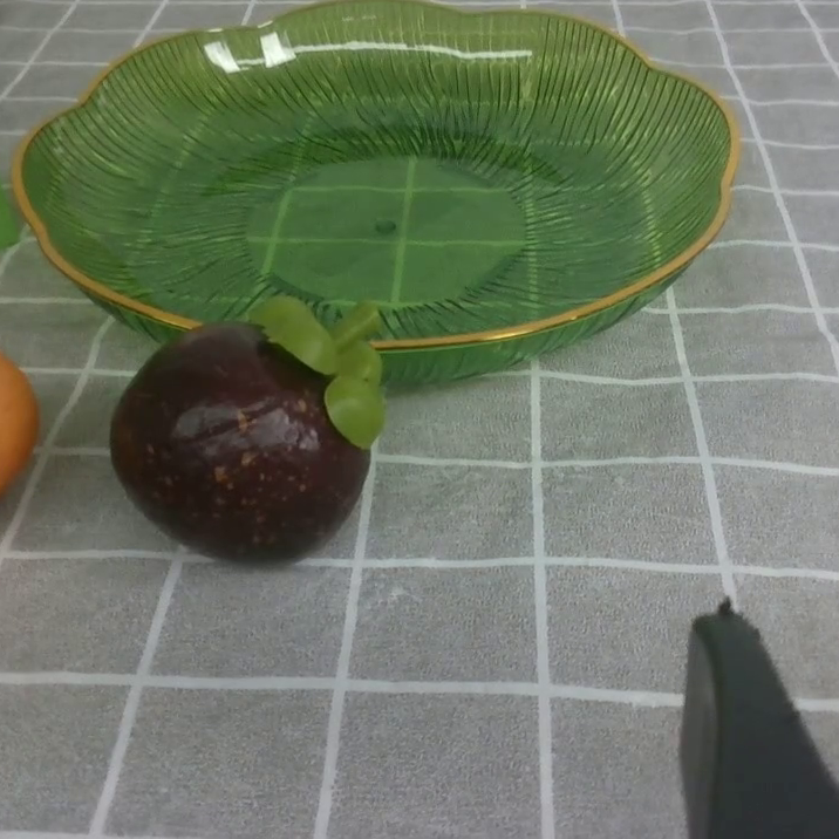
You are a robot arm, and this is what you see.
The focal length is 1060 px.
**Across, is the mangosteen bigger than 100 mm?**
No

